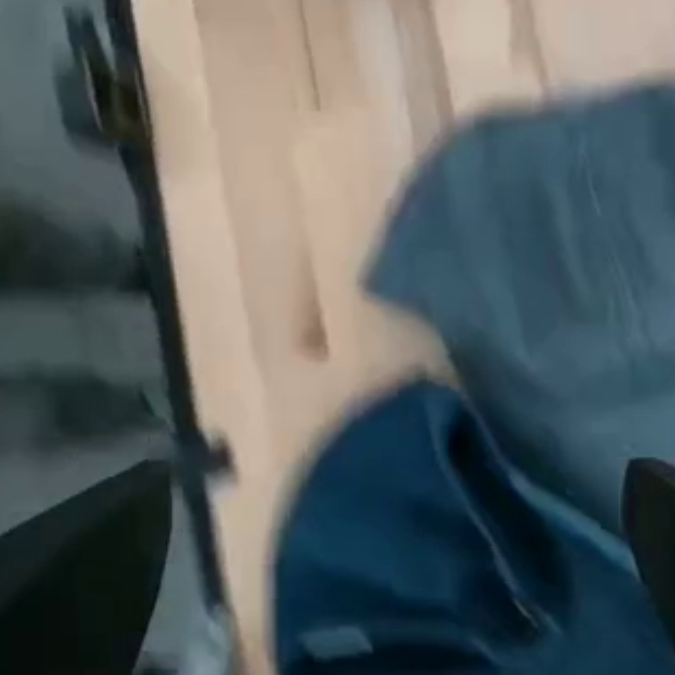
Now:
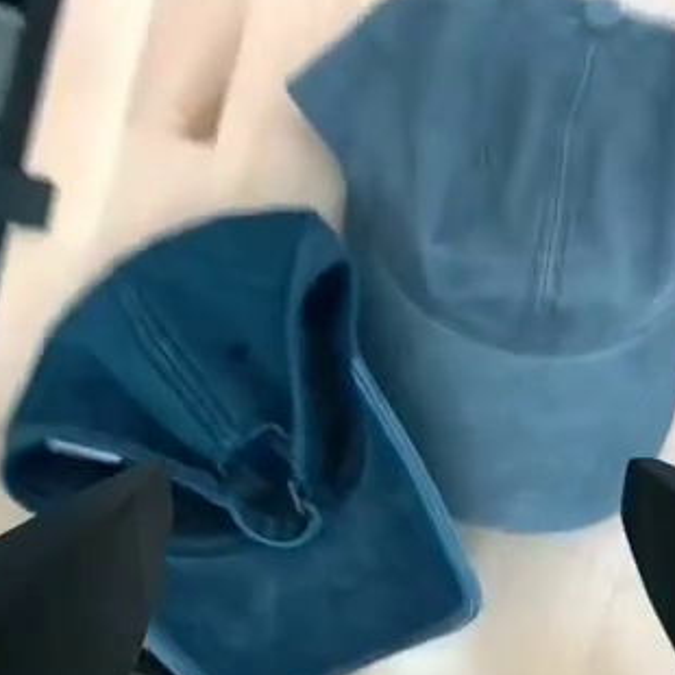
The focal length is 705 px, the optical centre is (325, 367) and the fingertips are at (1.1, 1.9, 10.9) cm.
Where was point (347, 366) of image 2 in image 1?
[508, 483]
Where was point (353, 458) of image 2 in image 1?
[557, 557]
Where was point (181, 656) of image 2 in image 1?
out of view
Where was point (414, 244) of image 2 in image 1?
[515, 361]
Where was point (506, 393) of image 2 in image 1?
[658, 434]
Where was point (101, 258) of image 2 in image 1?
[286, 479]
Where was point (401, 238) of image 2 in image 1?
[503, 359]
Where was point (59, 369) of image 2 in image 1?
[292, 584]
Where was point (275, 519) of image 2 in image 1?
[521, 639]
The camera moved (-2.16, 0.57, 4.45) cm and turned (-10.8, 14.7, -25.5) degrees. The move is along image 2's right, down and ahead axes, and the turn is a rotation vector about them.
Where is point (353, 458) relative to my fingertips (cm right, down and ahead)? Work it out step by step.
In image 1: (557, 557)
Lens distortion: small
Without the rotation = (557, 557) rotated by (10.8, -14.7, 25.5) degrees = (301, 456)
Parallax in x = 301 - 353 = -52 px
Pixels from centre = 301 - 325 = -24 px
Depth = (focal length × move right - pixels from centre × move ahead) / parallax = (705 × (-2.16) - (-24) × 4.45) / (-52) = (-1522.8 - (-106.8)) / (-52) = -1416 / (-52) = 27.2 cm
Right of the camera = (x - centre x) × depth / focal length = (353 - 325) × 27.2 / 705 = 1.1 cm
Down from the camera = (y - centre y) × depth / focal length = (458 - 367) × 27.2 / 705 = 3.5 cm
Offset = (right, down, depth) - fingertips = (1.1, 3.5, 27.2) - (1.1, 1.9, 10.9) = (0.0, 1.6, 16.3) cm
If I closed now, would that point be between the fingertips? no
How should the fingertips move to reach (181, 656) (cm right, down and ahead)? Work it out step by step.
In image 1: out of view, so can't triangulate
Depth ≈ 29.4 cm
Right of the camera = (x - centre x) × depth / focal length = (181 - 325) × 29.4 / 705 = -6.0 cm
Down from the camera = (y - centre y) × depth / focal length = (656 - 367) × 29.4 / 705 = 12.1 cm
Offset = (right, down, depth) - fingertips = (-6.0, 12.1, 29.4) - (1.1, 1.9, 10.9) = (-7.1, 10.2, 18.5) cm
If I closed now, would that point be between the fingertips? no
